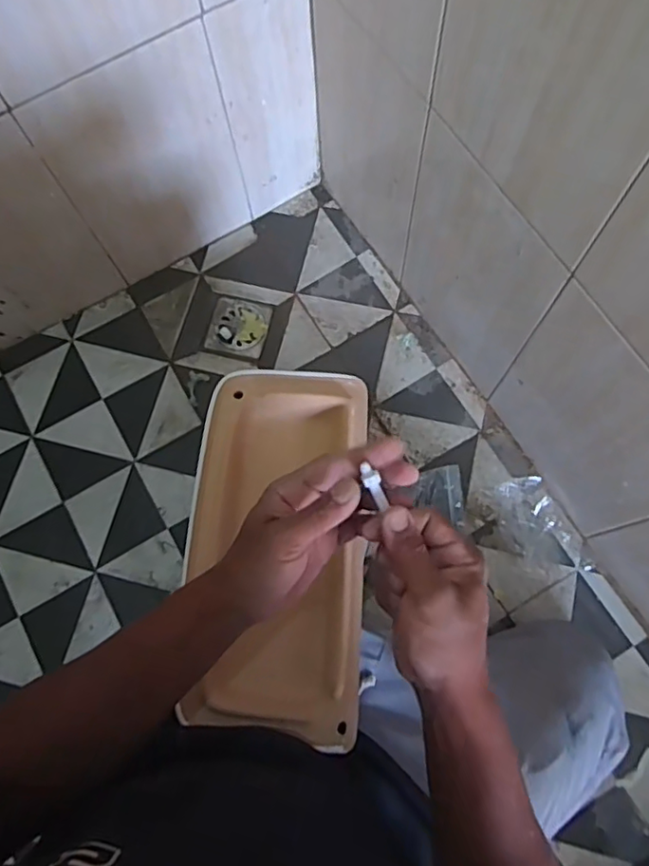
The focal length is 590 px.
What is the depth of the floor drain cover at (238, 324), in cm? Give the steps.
Opposite edges: (211, 319), (267, 333)
True size ≈ 9.9 cm
Apparent size = √((267 − 211)² + (333 − 319)²) = 58 px
Depth = focal length × true size / apparent size = 590 × 9.9 / 58 = 100.7 cm
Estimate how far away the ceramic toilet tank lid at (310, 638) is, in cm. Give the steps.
Opposite edges: (281, 369), (267, 728)
True size ≈ 36.4 cm
Apparent size = √((281 − 267)² + (728 − 369)²) = 359 px
Depth = focal length × true size / apparent size = 590 × 36.4 / 359 = 59.8 cm
